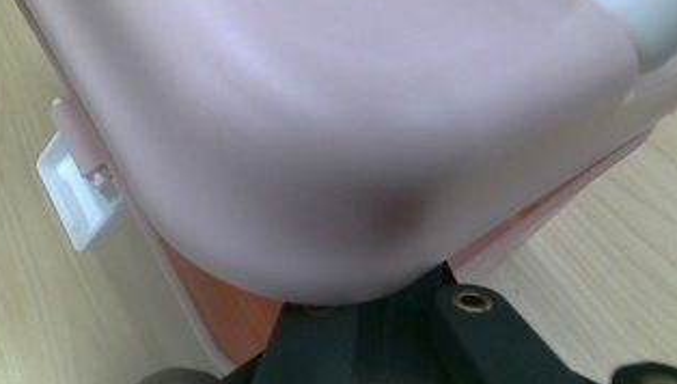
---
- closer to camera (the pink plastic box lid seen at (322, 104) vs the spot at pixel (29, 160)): the pink plastic box lid seen at (322, 104)
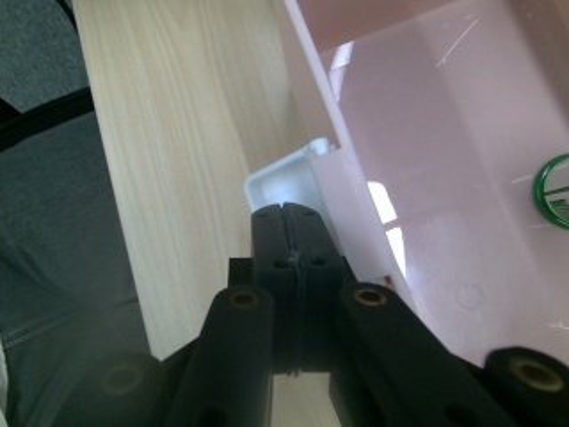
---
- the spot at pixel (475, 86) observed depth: 22.0 cm
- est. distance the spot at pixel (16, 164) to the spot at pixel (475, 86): 35.4 cm
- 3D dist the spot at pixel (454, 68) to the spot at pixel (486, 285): 11.9 cm
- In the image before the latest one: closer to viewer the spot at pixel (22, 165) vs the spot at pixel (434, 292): the spot at pixel (434, 292)
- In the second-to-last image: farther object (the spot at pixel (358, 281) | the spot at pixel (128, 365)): the spot at pixel (128, 365)
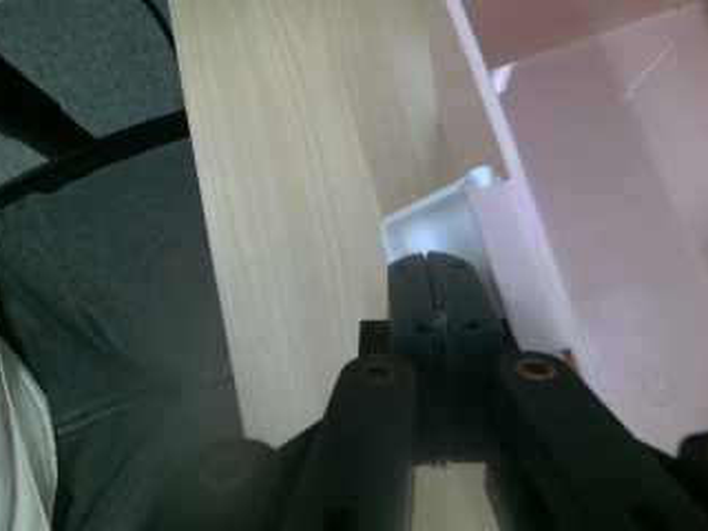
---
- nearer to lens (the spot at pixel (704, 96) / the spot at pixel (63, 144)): the spot at pixel (704, 96)
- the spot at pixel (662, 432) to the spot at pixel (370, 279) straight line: 13.7 cm
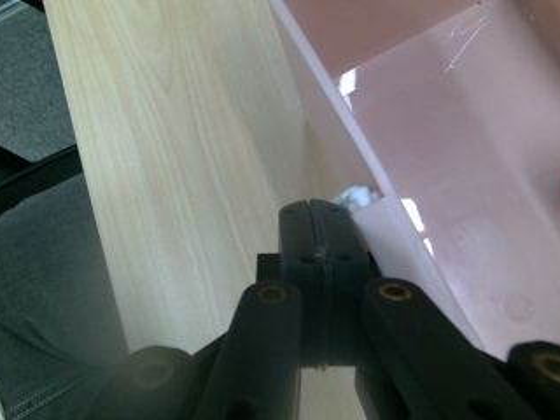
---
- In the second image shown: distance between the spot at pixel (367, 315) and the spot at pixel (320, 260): 1.9 cm
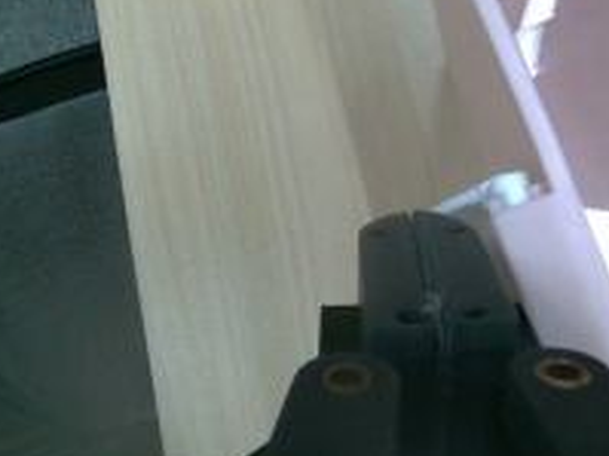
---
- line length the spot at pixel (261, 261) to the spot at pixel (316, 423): 16.4 cm
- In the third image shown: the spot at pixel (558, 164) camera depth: 20.8 cm
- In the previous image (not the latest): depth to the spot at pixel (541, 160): 19.7 cm
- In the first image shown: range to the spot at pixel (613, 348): 23.3 cm
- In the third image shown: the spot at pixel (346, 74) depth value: 23.9 cm
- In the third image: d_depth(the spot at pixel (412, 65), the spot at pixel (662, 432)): 4.5 cm
